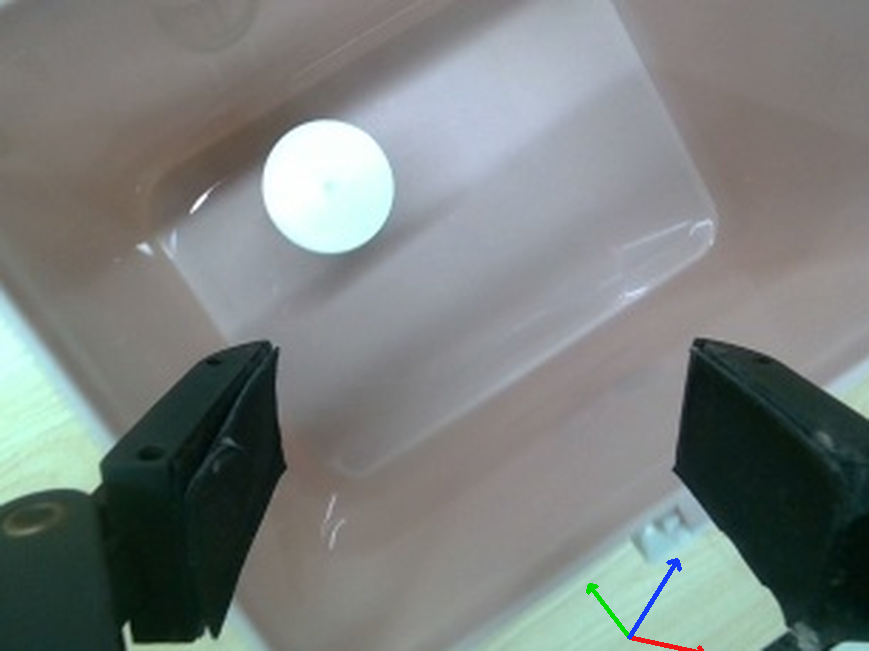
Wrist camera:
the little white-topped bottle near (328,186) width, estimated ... 1.6 in
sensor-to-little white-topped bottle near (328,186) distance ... 7.4 in
